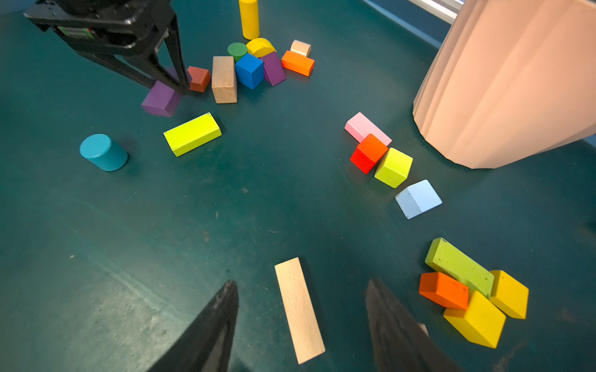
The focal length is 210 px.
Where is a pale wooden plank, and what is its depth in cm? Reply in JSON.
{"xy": [298, 309], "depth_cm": 19.2}
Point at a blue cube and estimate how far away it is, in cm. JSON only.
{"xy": [250, 70], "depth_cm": 30.2}
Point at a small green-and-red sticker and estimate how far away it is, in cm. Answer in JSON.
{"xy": [75, 31], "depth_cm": 16.7}
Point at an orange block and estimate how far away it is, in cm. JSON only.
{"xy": [297, 62], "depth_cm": 34.5}
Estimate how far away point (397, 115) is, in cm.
33.7
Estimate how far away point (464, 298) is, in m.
0.197
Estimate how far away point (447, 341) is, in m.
0.205
